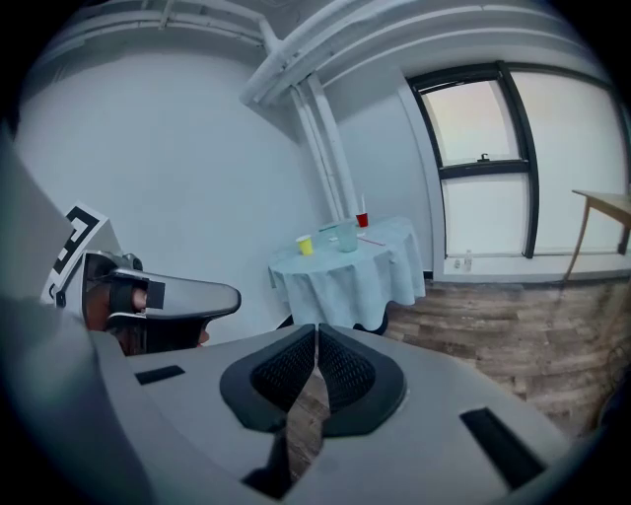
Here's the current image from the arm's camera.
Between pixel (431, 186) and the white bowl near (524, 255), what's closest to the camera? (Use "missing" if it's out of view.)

missing

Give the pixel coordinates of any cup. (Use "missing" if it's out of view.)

(345, 237)

